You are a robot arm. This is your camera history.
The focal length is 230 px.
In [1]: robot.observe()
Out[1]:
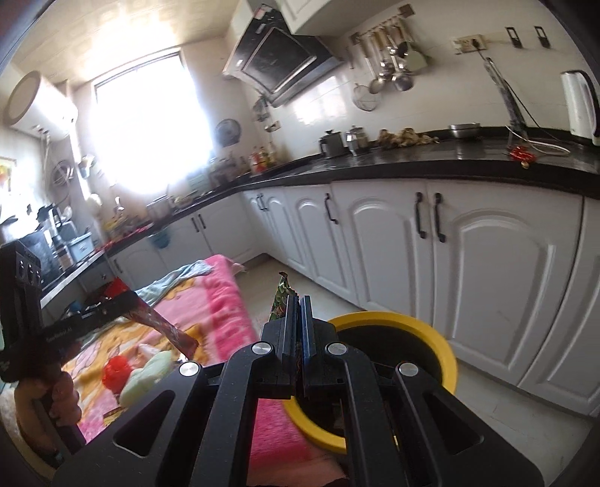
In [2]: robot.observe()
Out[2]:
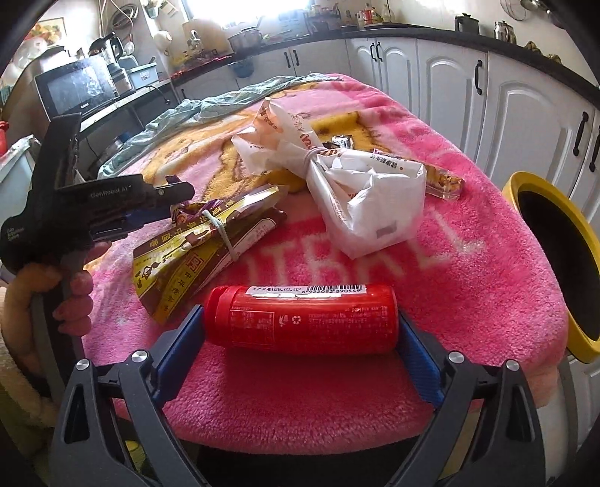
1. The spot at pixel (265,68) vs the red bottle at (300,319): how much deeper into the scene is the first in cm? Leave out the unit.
113.6
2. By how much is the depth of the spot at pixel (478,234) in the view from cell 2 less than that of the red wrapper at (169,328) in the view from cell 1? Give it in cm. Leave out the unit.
7.1
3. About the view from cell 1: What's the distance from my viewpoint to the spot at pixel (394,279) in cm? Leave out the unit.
74.5
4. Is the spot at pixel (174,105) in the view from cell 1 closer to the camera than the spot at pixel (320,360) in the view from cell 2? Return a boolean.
false
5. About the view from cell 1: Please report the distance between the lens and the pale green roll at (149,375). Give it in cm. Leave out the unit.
23.7
